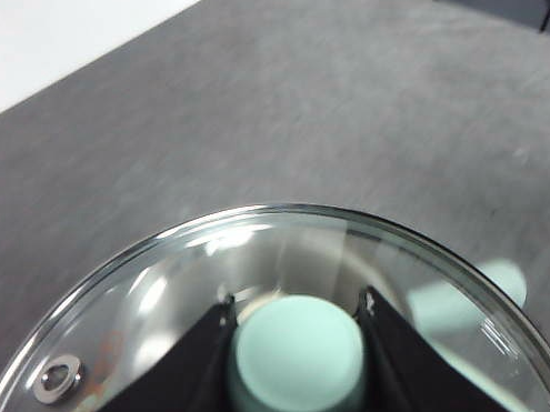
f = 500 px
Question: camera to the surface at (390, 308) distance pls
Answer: Roughly 10.9 centimetres.

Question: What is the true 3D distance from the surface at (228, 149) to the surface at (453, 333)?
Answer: Roughly 41.9 centimetres.

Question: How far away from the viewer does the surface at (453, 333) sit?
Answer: Roughly 17.3 centimetres.

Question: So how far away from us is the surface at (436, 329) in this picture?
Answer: Roughly 17.6 centimetres.

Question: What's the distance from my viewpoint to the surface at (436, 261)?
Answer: Roughly 18.2 centimetres.

